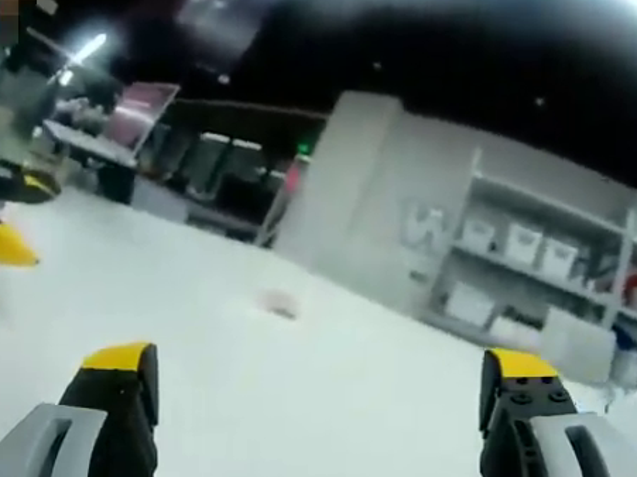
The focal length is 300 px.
Query: Given pixel 471,446 and pixel 391,134, return the one farther from the camera.
Result: Pixel 391,134.
Query: Please determine how far apart pixel 471,446 and pixel 400,212 are.
Result: 9.0 feet.
Query: Find the distance between pixel 400,212 and the camera.
Result: 9.4 feet.
Query: How far apart, point to point, are pixel 458,361 and pixel 197,456?
Result: 2.3 feet.
